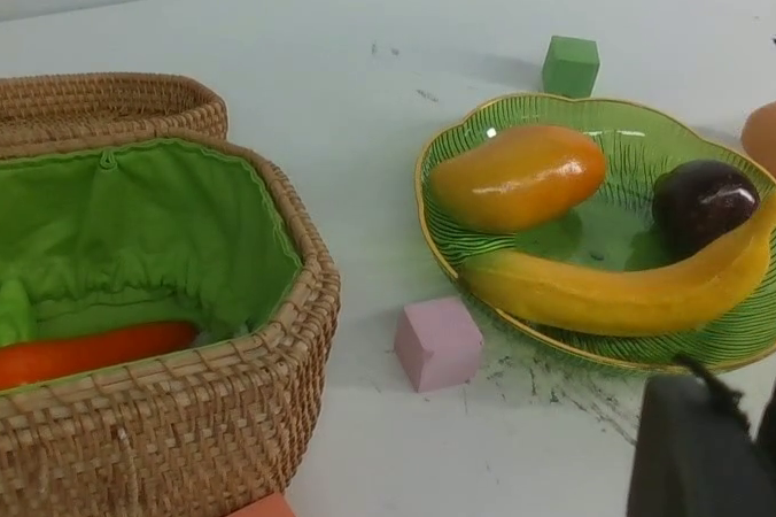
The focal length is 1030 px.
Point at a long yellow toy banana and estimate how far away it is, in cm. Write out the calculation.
Location: (643, 302)
Opposite edges: (501, 309), (769, 252)
Size in the image = sqrt((769 - 501)^2 + (309 - 252)^2) = 274 px
Real size: about 15.7 cm
Depth = focal length * real size / size in the image = 1030 * 15.7 / 274 = 59.0 cm
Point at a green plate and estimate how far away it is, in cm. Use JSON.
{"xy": [602, 237], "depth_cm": 66.0}
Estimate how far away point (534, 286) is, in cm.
56.6
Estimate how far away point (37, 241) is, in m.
0.520
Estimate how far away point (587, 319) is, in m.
0.569
